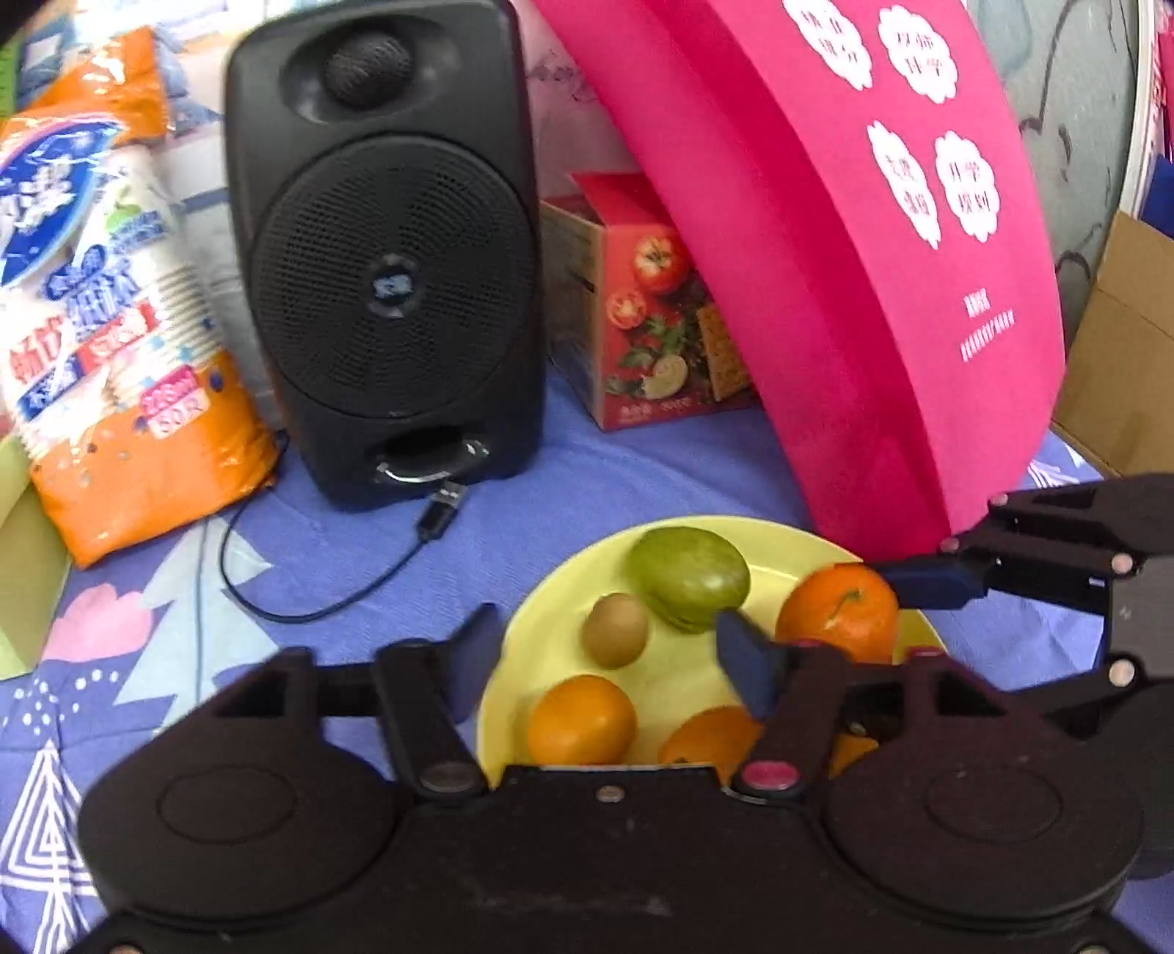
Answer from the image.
Q1. If someone slid the pink bag seen at <837, 166> over to the small brownish kiwi, would it travel up or down in the frame?
A1. down

Q2. Toward the pink bag seen at <837, 166> in the image: is the yellow plate seen at <679, 677> moved up or down?
A2. up

Q3. In the photo, does the speaker lie right or left of the pink bag seen at <837, 166>?
A3. left

